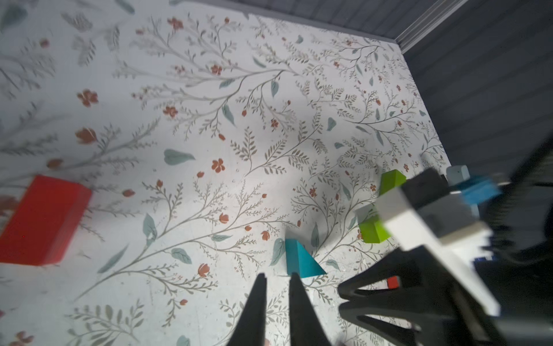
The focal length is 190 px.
The up/down move of the end effector in its own frame that lines it up with the small red block seen at (50, 202) is 0.1 in up.
The teal block seen at (302, 264) is located 5.5 in from the end effector's fingertips.
Measured against the claw, the small red block seen at (50, 202) lies left.
The approach depth from the fingertips to the small red block seen at (50, 202) is about 2.3 in.
